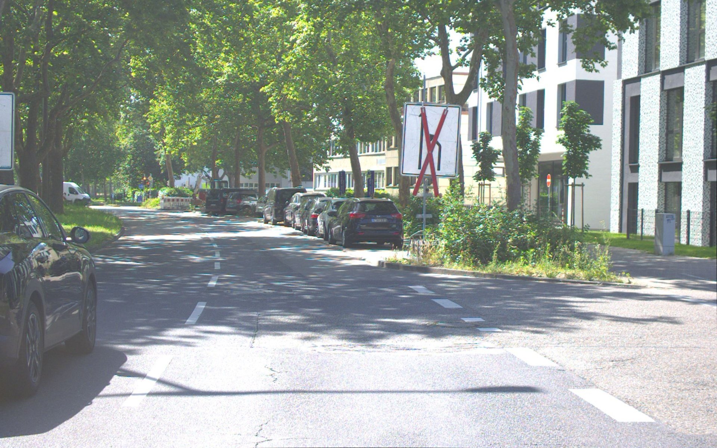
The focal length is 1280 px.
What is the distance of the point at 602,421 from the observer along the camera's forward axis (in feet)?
29.4

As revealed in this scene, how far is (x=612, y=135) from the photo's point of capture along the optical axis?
5963cm

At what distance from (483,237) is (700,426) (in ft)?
55.9

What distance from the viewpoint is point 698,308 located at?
1790cm

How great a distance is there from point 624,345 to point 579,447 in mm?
5857

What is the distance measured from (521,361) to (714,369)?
69.8 inches

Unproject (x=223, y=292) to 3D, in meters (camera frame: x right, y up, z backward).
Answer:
(-2.06, -1.13, -19.84)

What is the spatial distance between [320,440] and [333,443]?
0.56ft

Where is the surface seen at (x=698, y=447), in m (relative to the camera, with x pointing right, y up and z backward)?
(2.13, -1.41, -7.96)

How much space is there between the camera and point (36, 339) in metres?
9.74

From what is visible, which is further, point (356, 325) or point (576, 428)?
point (356, 325)

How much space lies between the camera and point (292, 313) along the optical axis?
16764 millimetres

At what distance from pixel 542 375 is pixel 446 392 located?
4.42 feet

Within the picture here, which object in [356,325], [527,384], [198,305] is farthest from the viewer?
[198,305]

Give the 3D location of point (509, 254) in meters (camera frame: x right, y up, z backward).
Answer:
(3.05, -0.69, -25.47)

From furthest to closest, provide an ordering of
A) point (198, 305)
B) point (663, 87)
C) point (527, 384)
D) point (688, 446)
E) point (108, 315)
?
point (663, 87)
point (198, 305)
point (108, 315)
point (527, 384)
point (688, 446)

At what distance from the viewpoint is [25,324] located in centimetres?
930

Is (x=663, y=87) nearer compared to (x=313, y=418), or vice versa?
(x=313, y=418)

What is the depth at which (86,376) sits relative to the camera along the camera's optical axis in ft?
36.0

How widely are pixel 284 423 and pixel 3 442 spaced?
72.3 inches

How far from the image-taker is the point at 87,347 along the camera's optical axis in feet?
38.3

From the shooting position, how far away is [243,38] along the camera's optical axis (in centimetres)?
5673

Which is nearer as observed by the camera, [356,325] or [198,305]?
[356,325]
